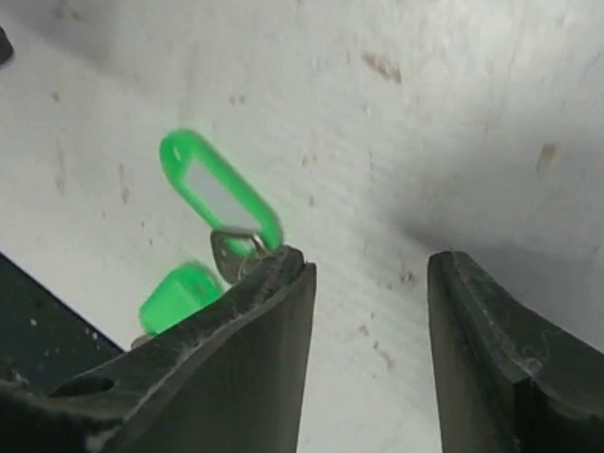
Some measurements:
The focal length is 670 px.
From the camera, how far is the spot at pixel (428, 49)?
Somewhere near 14.0 cm.
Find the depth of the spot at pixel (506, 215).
Depth: 14.5 cm.
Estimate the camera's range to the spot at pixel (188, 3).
Somewhere near 17.9 cm.
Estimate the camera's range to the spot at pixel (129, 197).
23.0 cm or so.
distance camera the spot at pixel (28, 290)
It's 30.5 cm away.
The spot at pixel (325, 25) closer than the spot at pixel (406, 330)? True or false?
True
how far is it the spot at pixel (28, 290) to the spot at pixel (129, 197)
Somewhere around 10.3 cm.
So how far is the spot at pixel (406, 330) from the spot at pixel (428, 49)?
Roughly 7.6 cm.
